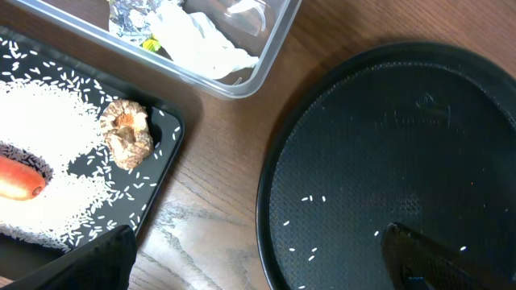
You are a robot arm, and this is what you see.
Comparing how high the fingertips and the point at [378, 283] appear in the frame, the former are higher.
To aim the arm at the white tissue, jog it 6 centimeters left and 5 centimeters up.
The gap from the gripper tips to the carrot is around 25 centimeters.
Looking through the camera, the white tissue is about 24 centimeters away.
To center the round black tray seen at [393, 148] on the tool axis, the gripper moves 15 centimeters right and 6 centimeters down.
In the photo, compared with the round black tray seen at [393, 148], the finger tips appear lower.
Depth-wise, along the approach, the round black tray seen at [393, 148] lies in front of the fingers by 19 centimeters.
